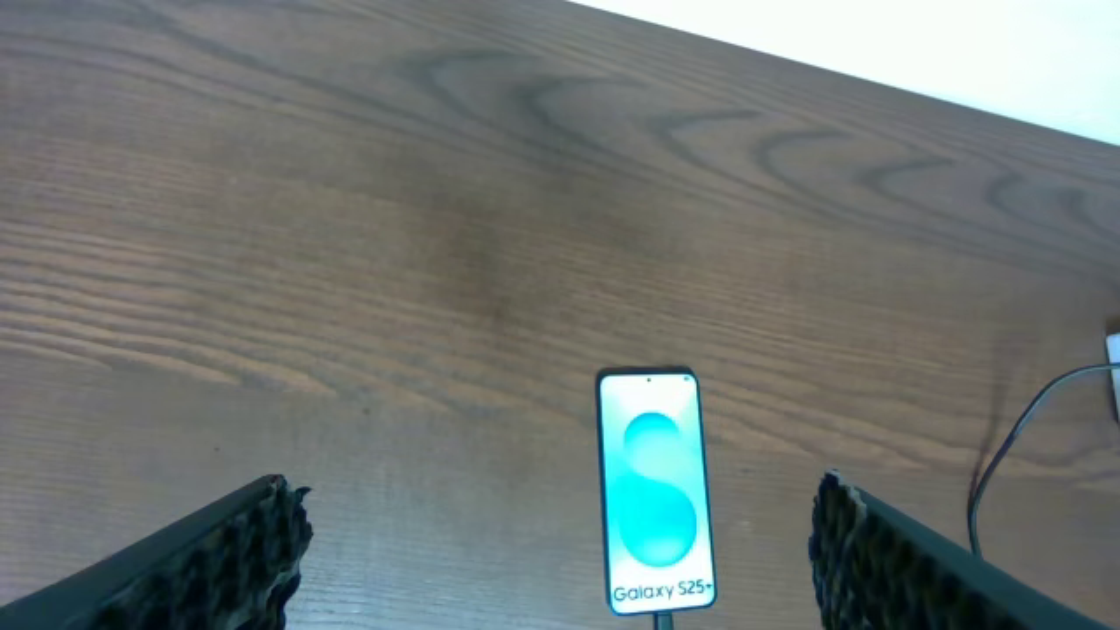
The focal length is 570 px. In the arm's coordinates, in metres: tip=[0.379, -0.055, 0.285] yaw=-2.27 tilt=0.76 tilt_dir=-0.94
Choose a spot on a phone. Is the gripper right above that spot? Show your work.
Phone: pixel (658, 553)
Where the gripper would land: (461, 487)
Error right in the image ≈ 0.132 m
Error up in the image ≈ -0.042 m
Image right, in the arm's axes = (cos(yaw), sin(yaw)) = (cos(-2.27), sin(-2.27)) = (-0.644, -0.765)
Image up, in the arm's axes = (-sin(yaw), cos(yaw)) = (0.765, -0.644)
Move = error right · image right + error up · image up = 0.132 · (-0.644, -0.765) + (-0.042) · (0.765, -0.644) = (-0.117, -0.074) m
Target = tip + move = (0.379, -0.055) + (-0.117, -0.074) = (0.262, -0.129) m
Length of the move = √((-0.117)² + (-0.074)²) = 0.138 m
Lined up (within 0.02 m)? 0.138 ≥ 0.02, so no
